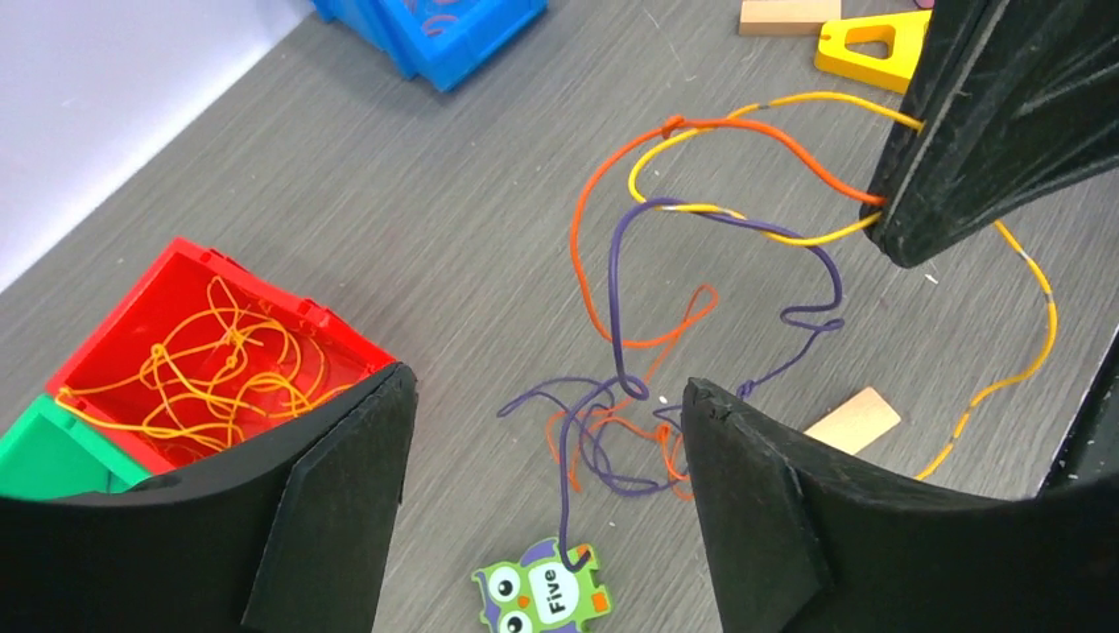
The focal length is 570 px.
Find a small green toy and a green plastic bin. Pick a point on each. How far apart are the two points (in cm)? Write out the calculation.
Small green toy: at (541, 599), depth ≈ 30.4 cm
Green plastic bin: at (60, 460), depth ≈ 35.5 cm
Gap across the image ≈ 31.1 cm
Depth gap = 35.5 - 30.4 = 5.1 cm
Distance = √(gap across the image² + depth gap²) = √(31.1² + 5.1²) = 31.5 cm
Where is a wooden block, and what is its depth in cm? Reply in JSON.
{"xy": [864, 416], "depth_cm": 31.8}
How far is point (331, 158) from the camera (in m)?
0.488
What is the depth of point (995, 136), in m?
0.115
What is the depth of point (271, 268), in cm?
45.0
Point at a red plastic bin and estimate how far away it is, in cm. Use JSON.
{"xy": [165, 297], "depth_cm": 37.4}
